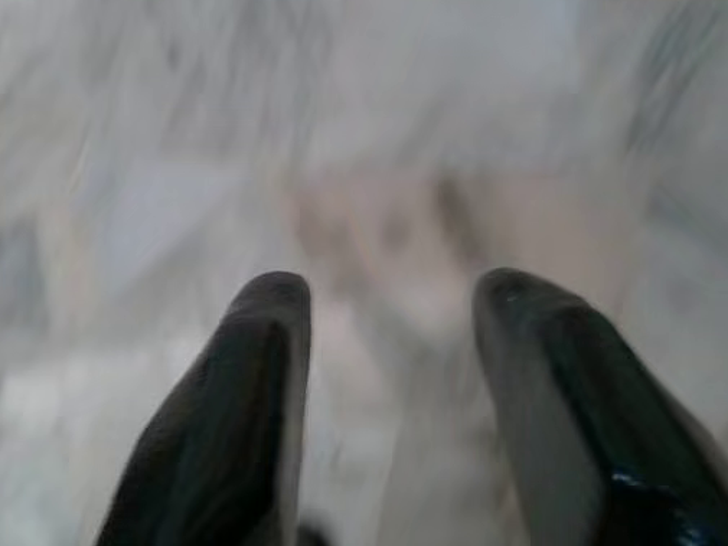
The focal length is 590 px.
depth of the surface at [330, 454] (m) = 0.702
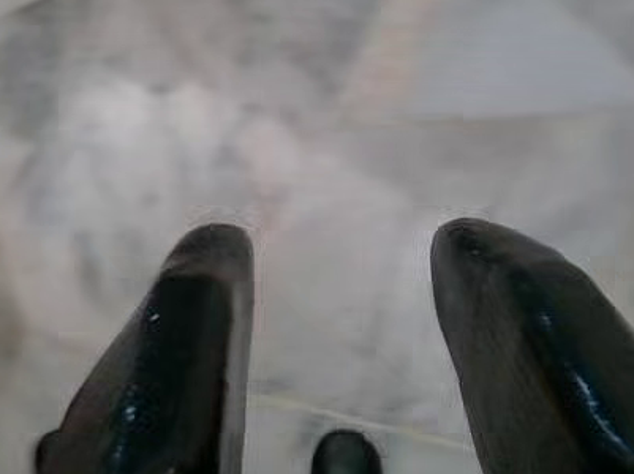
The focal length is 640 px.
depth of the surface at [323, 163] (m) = 0.731
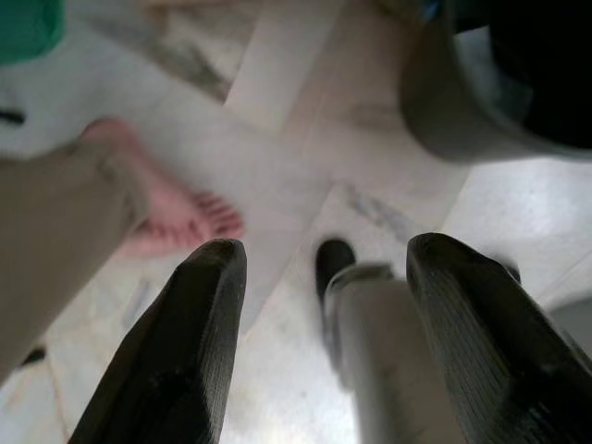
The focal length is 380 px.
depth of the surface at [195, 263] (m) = 0.079
